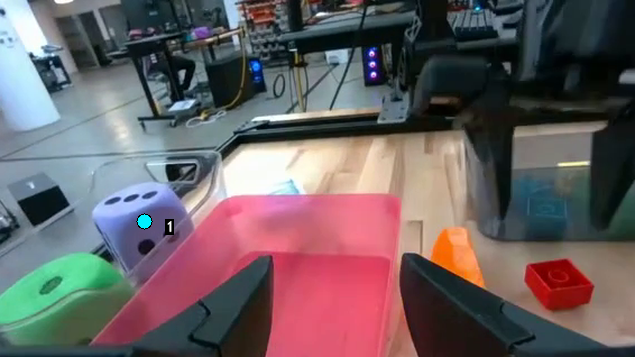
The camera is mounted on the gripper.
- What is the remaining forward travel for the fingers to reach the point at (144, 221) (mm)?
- 241 mm
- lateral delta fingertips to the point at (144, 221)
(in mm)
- Left 174 mm
